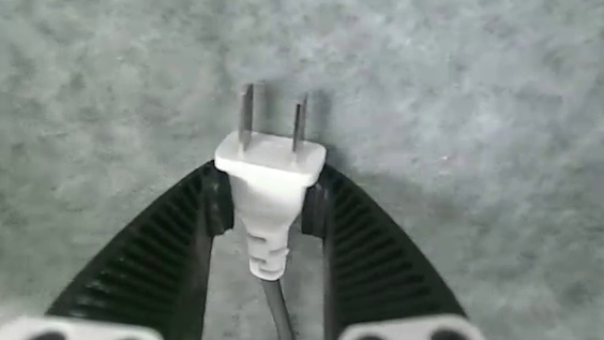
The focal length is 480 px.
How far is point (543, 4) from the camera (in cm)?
9.3
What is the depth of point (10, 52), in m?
0.123
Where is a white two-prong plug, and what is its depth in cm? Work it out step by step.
Location: (270, 168)
Edge pixels: (215, 163), (304, 196)
Span in the image = √((304 − 215)² + (196 − 163)²) = 95 px
Real span ≈ 2.2 cm
Depth = focal length × real span / span in the image = 480 × 2.2 / 95 = 11.1 cm
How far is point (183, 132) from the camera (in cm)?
12.5
